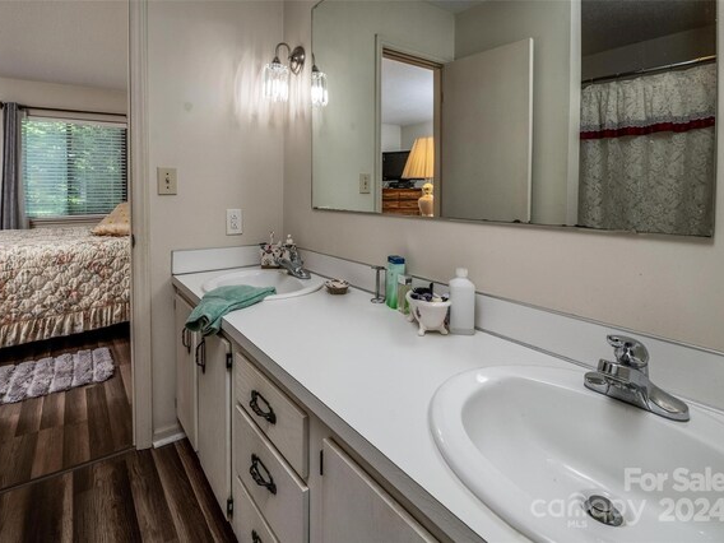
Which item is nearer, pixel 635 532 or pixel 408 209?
pixel 635 532

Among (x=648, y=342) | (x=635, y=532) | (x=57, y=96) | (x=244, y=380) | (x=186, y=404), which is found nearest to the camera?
(x=635, y=532)

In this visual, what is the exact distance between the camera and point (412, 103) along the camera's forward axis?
138 centimetres

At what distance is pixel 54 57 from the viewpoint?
374 centimetres

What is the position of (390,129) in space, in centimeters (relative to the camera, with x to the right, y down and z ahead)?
(10, -49, 149)

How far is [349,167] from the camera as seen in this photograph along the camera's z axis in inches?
66.7

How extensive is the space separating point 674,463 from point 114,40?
421cm

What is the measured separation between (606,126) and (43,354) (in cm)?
354

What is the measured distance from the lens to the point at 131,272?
177 centimetres

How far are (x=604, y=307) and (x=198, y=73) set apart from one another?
1.74 metres

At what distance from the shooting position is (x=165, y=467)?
1.75 m

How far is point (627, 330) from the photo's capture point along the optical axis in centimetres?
84

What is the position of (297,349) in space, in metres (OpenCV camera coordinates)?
(-0.14, 0.17, 0.94)

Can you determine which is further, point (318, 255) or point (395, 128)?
point (318, 255)

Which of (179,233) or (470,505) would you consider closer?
(470,505)

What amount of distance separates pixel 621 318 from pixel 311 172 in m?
1.35

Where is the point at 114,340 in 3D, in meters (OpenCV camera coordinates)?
(-1.95, 0.55, 3.30)

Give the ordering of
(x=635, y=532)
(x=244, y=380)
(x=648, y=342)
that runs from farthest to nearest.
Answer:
1. (x=244, y=380)
2. (x=648, y=342)
3. (x=635, y=532)

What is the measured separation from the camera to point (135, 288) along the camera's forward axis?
1.76 m

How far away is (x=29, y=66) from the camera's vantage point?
3981mm

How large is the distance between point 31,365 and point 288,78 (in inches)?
99.3

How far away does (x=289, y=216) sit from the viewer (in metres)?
2.06

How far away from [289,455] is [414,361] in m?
0.32
